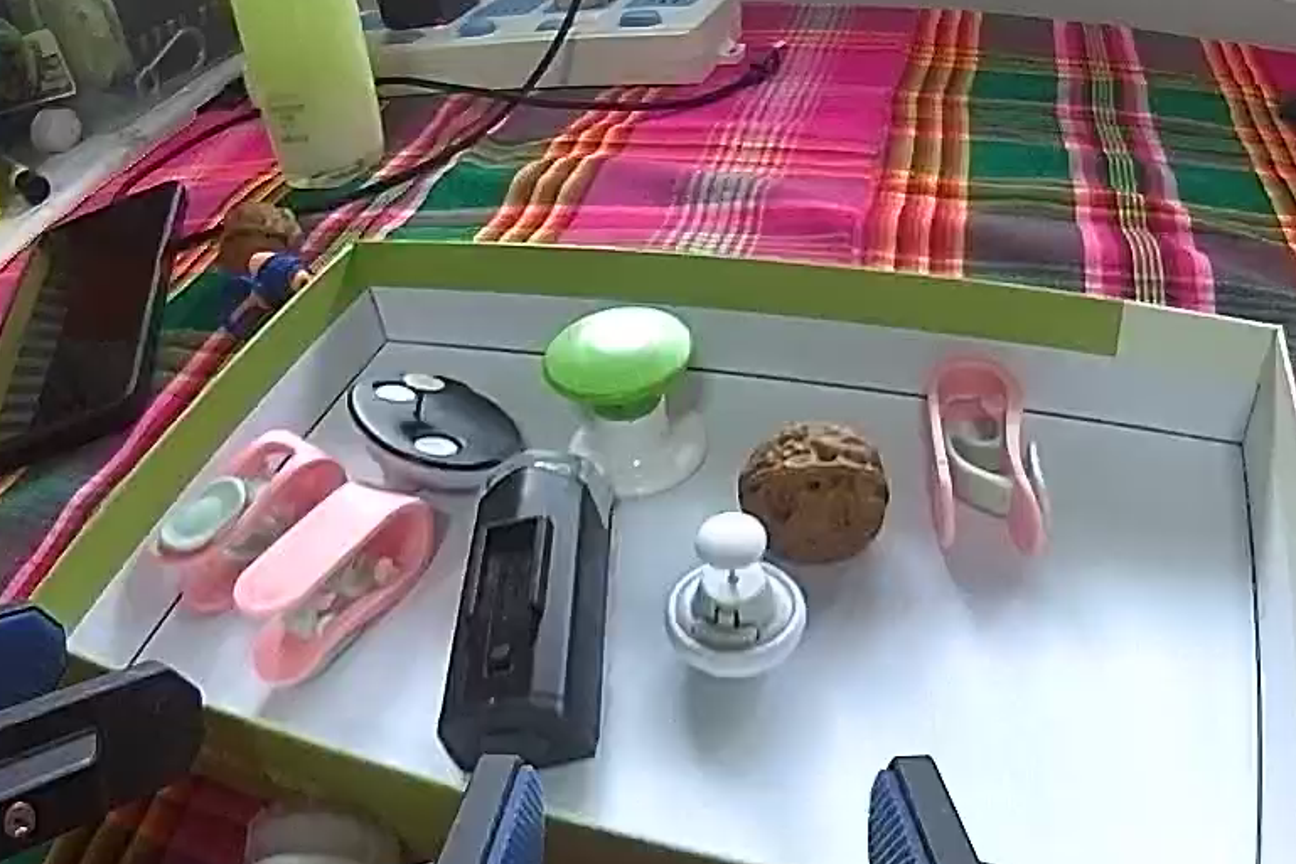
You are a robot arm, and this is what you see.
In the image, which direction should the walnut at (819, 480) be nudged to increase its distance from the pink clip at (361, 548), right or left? right
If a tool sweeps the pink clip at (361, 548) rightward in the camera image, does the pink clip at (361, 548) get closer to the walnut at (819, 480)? yes
